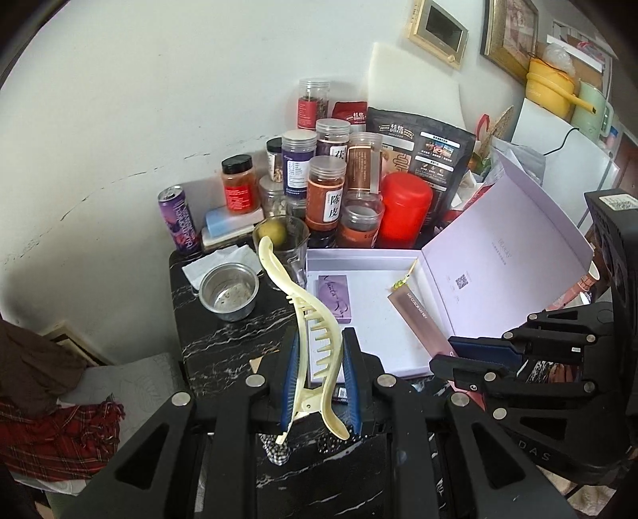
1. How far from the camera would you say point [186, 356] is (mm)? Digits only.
334
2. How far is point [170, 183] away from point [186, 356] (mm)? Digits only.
321
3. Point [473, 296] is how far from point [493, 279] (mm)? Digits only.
40
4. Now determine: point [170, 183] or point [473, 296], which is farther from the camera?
point [170, 183]
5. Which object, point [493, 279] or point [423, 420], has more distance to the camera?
point [493, 279]
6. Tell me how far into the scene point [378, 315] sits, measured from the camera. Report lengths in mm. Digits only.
402
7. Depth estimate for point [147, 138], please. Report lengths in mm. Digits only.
308
